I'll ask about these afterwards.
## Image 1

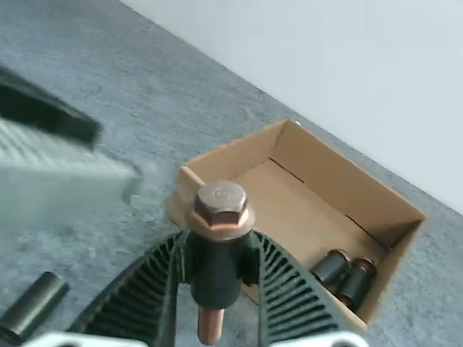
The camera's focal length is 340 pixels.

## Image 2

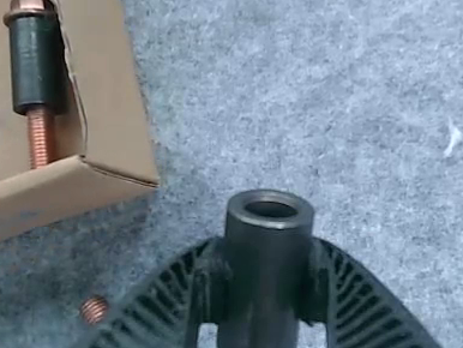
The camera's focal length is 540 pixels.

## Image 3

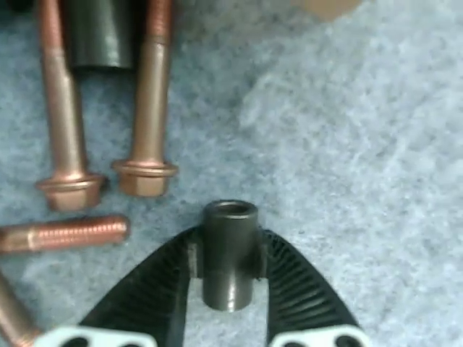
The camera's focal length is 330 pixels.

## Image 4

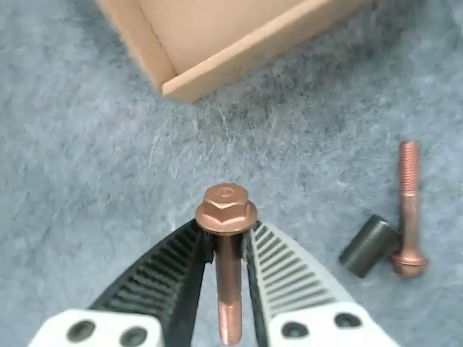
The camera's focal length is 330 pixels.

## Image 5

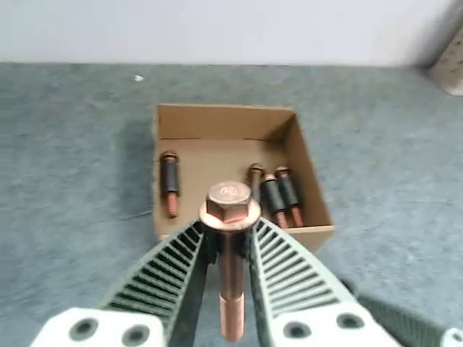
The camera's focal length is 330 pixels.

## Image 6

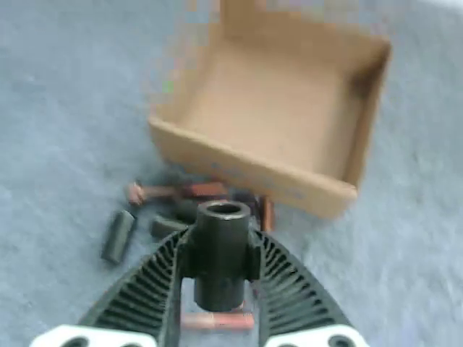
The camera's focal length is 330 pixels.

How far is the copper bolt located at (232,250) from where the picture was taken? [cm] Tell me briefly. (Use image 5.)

It's about 12 cm away.

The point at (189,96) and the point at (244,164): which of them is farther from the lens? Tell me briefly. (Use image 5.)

The point at (189,96) lies farther out.

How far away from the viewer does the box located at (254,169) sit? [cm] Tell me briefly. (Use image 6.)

23 cm.

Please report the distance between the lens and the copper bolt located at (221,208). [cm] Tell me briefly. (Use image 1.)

Somewhere near 10 cm.

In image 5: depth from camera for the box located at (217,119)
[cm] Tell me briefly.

The depth is 35 cm.

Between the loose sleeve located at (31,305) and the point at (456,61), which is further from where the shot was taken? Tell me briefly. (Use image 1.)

The farther one is the point at (456,61).

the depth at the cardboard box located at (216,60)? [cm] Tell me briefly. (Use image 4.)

14 cm.

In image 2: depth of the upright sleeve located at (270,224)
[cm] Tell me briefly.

It's about 11 cm away.

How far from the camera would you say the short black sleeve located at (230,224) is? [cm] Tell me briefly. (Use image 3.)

Roughly 10 cm.

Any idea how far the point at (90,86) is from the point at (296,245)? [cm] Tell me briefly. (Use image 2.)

Roughly 9 cm.

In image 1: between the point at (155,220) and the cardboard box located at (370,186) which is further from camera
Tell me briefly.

Looks like the cardboard box located at (370,186).

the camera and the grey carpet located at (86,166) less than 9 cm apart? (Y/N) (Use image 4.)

N

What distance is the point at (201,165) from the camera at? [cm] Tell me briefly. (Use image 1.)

26 cm or so.

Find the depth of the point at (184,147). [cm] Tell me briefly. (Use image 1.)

Estimated at 34 cm.

